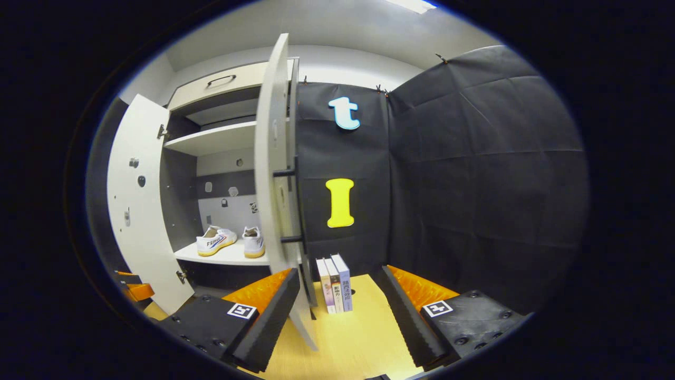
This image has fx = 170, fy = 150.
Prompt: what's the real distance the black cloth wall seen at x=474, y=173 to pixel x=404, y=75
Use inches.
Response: 52.6 inches

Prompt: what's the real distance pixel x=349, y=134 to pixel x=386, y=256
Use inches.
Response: 36.3 inches

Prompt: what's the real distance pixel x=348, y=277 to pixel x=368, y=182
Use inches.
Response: 25.5 inches

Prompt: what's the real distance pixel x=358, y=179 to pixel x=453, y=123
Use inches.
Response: 24.8 inches

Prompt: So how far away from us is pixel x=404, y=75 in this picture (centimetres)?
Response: 109.8 centimetres

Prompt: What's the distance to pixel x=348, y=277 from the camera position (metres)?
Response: 0.494 metres

